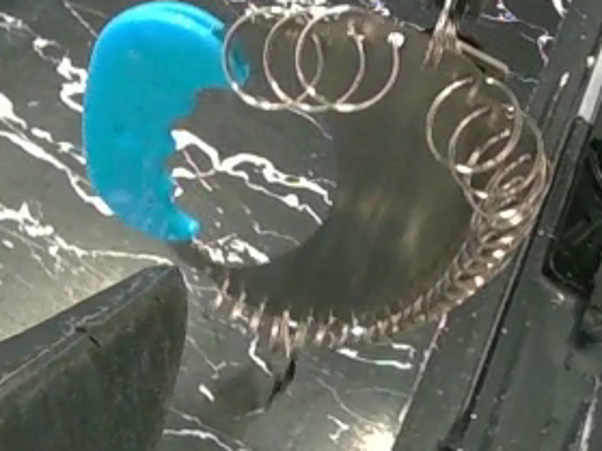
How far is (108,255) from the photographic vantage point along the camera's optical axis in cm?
42.4

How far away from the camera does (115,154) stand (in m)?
0.24

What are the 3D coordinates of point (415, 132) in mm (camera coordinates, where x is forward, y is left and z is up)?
(190, -26, 21)

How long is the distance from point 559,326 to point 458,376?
7.3 centimetres

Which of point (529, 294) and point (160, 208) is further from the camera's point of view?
point (529, 294)

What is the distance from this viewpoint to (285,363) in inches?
16.54

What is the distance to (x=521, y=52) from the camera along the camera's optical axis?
56.6cm

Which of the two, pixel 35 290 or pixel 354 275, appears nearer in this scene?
pixel 354 275

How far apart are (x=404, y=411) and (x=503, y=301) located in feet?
0.31

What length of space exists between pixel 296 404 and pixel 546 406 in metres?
0.14

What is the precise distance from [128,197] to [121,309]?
0.448 ft

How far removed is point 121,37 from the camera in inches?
8.13

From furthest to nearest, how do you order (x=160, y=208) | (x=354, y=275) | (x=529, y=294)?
(x=529, y=294) → (x=160, y=208) → (x=354, y=275)

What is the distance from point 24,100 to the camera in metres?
0.45

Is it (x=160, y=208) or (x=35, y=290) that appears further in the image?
(x=35, y=290)

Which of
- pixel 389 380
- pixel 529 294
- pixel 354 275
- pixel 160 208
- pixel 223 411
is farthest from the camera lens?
pixel 529 294

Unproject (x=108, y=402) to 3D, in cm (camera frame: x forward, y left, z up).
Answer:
(12.0, 2.5, -2.4)

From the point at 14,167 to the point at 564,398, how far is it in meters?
0.31

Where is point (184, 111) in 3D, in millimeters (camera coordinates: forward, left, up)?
(217, 28, 29)

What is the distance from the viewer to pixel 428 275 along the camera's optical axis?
21.8 centimetres

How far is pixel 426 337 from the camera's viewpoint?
44.6cm

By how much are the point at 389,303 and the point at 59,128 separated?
0.27m

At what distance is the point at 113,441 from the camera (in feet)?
0.40
